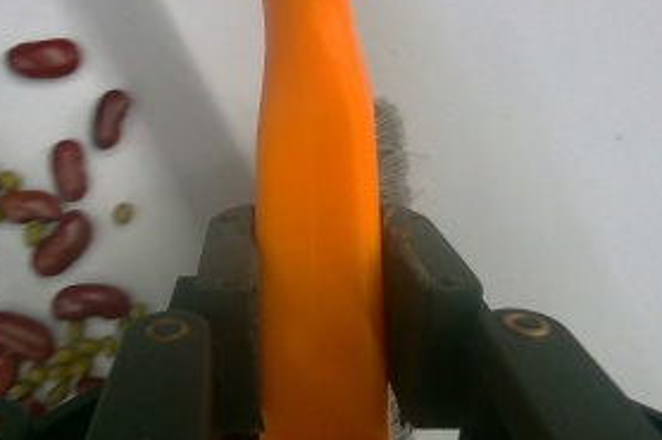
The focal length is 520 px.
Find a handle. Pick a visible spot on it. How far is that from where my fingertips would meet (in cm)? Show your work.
Where the fingertips would meet: at (318, 284), depth ≈ 11.2 cm
Handle: at (315, 208), depth ≈ 7.7 cm
Ahead = object depth − fingertip depth = 7.7 − 11.2 = -3.5 cm
Right of the fingertips ≈ -0.3 cm
Down from the fingertips ≈ -1.3 cm
Distance = √(ahead² + right² + down²) = √((-3.5)² + (-0.3)² + (-1.3)²) = 3.7 cm
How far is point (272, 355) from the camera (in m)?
0.078
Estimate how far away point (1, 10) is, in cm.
12.1
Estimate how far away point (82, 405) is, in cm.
6.9
